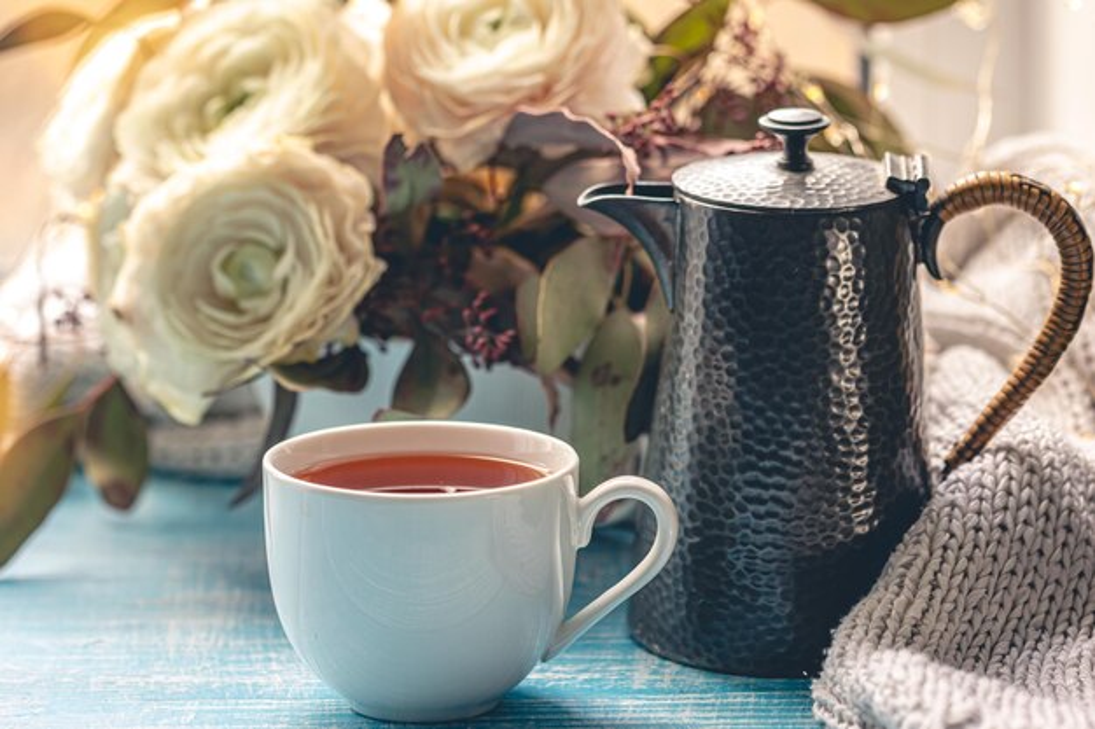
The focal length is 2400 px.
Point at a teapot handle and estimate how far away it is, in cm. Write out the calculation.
Location: (1064, 298)
Opposite edges: (976, 455), (1018, 175)
Apparent size = sqrt((1018 - 976)^2 + (455 - 175)^2) = 283 px
Physical size: about 9.0 cm
Distance from the camera = focal length * physical size / apparent size = 2400 * 9.0 / 283 = 76.3 cm
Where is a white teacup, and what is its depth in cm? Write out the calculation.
Location: (438, 569)
Opposite edges: (270, 579), (672, 548)
Apparent size = sqrt((672 - 270)^2 + (579 - 548)^2) = 403 px
Physical size: about 12.2 cm
Distance from the camera = focal length * physical size / apparent size = 2400 * 12.2 / 403 = 72.7 cm
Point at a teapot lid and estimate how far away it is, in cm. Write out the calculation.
Location: (786, 173)
Opposite edges: (674, 175), (882, 172)
Apparent size = sqrt((882 - 674)^2 + (175 - 172)^2) = 208 px
Physical size: about 6.6 cm
Distance from the camera = focal length * physical size / apparent size = 2400 * 6.6 / 208 = 76.2 cm
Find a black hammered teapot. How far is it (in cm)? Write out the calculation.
Location: (802, 381)
Opposite edges: (723, 670), (864, 161)
Apparent size = sqrt((864 - 723)^2 + (670 - 161)^2) = 528 px
Physical size: about 16.8 cm
Distance from the camera = focal length * physical size / apparent size = 2400 * 16.8 / 528 = 76.4 cm
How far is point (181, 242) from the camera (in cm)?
86.1
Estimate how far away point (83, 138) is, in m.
0.943
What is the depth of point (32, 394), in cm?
99.0
